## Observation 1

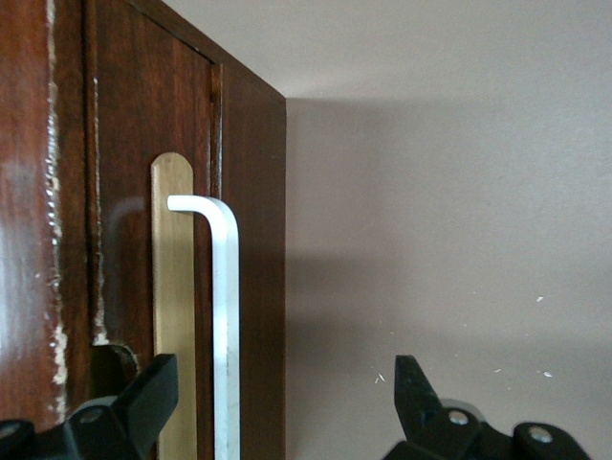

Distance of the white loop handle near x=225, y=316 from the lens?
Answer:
approx. 6.6 inches
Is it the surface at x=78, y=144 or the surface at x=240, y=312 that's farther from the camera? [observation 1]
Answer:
the surface at x=240, y=312
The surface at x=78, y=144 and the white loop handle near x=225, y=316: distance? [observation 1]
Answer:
approx. 3.6 inches
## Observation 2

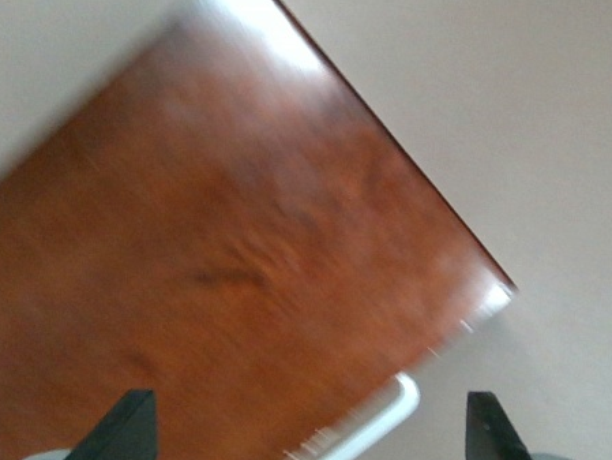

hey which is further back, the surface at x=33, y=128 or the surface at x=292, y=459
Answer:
the surface at x=33, y=128
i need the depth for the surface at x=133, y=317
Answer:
approx. 13.1 inches
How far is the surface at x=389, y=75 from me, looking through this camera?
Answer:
approx. 20.1 inches
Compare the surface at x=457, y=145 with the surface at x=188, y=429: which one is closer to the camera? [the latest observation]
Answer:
the surface at x=188, y=429
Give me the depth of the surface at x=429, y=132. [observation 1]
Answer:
approx. 11.1 inches
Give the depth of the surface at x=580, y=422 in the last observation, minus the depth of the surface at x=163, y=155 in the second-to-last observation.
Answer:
13.1 inches
